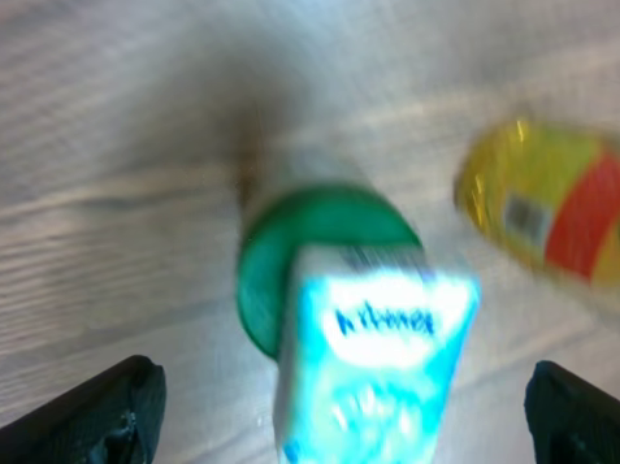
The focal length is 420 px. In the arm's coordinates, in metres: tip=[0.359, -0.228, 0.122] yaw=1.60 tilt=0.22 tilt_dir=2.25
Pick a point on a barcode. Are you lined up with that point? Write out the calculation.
Barcode: at (525, 215)
Where the gripper would land: (324, 337)
Error right in the image ≈ 0.088 m
Error up in the image ≈ 0.015 m
Image right, in the arm's axes = (cos(yaw), sin(yaw)) = (cos(1.60), sin(1.60)) = (-0.029, 1.000)
Image up, in the arm's axes = (-sin(yaw), cos(yaw)) = (-1.000, -0.029)
Move = error right × image right + error up × image up = 0.088 × (-0.029, 1.000) + 0.015 × (-1.000, -0.029) = (-0.018, 0.088) m
Goal = tip + move = (0.359, -0.228) + (-0.018, 0.088) = (0.341, -0.140) m
Length of the move = √((-0.018)² + 0.088²) = 0.090 m
Lined up (within 0.02 m)? 0.090 ≥ 0.02, so no
